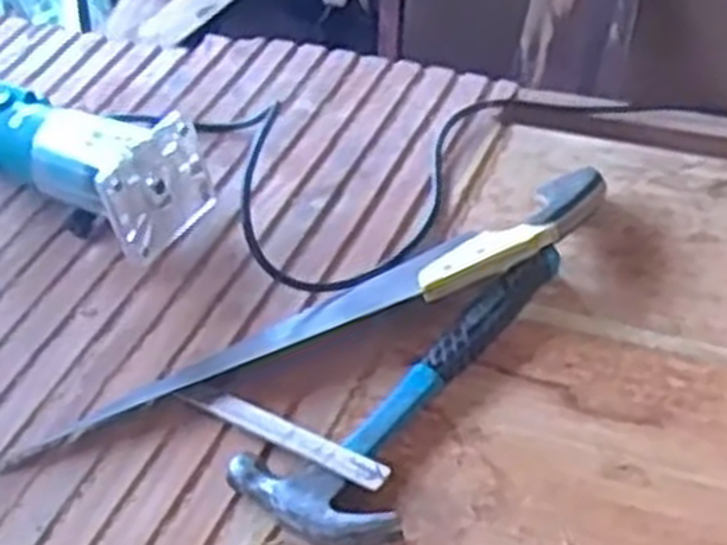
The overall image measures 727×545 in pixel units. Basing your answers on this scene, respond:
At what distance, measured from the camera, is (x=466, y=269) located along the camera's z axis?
0.725 metres

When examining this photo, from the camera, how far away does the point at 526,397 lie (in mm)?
696

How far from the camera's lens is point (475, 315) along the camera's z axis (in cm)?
71.7

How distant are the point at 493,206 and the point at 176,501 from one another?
0.327 m

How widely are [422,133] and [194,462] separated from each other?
0.352 m

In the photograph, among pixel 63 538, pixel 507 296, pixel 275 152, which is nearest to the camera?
pixel 63 538

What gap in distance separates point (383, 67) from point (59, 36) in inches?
13.54

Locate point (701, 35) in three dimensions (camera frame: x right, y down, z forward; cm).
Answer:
(71.0, -49.9, 235.0)

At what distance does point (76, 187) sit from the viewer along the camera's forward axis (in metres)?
0.809

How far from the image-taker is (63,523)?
0.661m

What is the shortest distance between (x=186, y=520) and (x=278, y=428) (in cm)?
7.7

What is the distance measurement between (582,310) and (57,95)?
20.84 inches

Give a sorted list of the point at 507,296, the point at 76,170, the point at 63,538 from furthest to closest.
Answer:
the point at 76,170, the point at 507,296, the point at 63,538

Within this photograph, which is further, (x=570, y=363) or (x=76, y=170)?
(x=76, y=170)

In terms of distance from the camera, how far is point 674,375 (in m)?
0.698

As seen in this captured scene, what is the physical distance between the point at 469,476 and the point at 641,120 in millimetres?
410

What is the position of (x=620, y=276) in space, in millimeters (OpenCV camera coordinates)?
(175, 3, 762)

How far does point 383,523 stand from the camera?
0.623 metres

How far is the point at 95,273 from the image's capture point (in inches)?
32.18

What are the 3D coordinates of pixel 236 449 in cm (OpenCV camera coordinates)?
(-7.9, 11.1, 68.9)

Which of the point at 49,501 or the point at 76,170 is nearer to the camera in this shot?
the point at 49,501

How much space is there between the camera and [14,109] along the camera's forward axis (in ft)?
2.834
